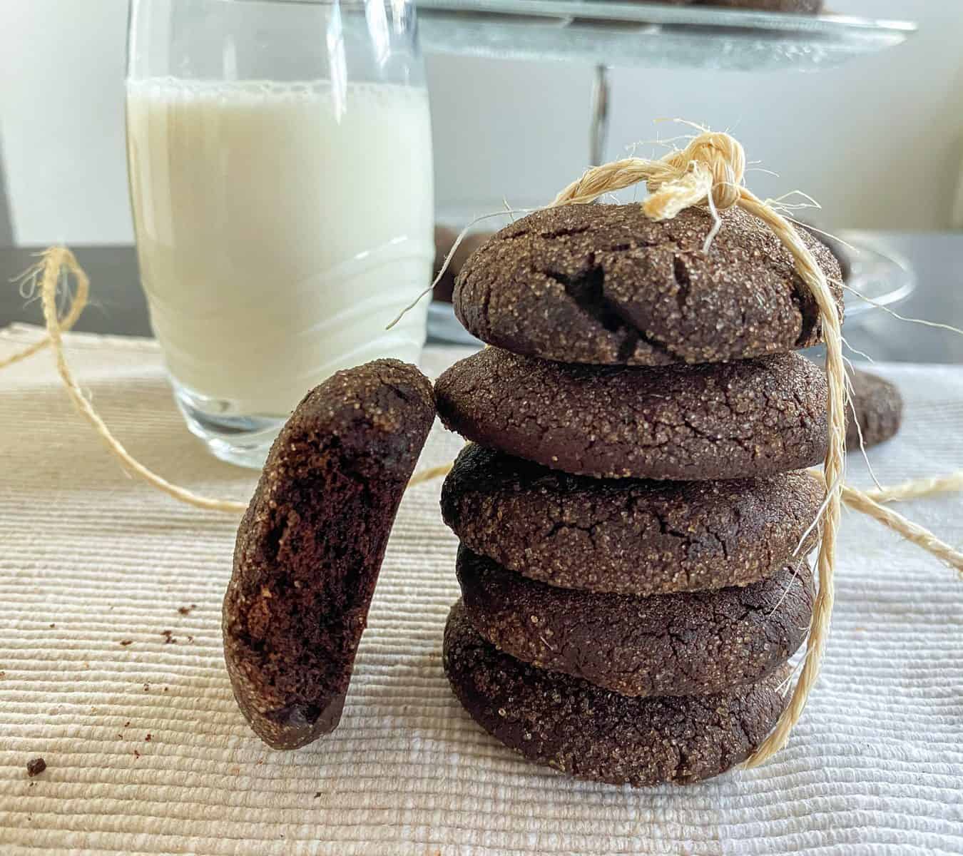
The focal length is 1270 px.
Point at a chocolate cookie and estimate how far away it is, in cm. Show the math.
Pixel: (640, 414)
Edges: (438, 405), (825, 423)
Span in the image = √((825 − 438)² + (423 − 405)²) = 387 px
True span ≈ 6.0 cm
Distance = focal length × true span / span in the image = 1270 × 6.0 / 387 = 19.7 cm
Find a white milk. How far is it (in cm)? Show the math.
Pixel: (280, 229)
Edges: (274, 414), (283, 88)
Span in the image = √((283 − 274)² + (414 − 88)²) = 326 px
True span ≈ 7.8 cm
Distance = focal length × true span / span in the image = 1270 × 7.8 / 326 = 30.4 cm
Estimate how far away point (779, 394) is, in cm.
20.0
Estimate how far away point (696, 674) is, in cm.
20.5
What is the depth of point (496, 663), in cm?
22.2
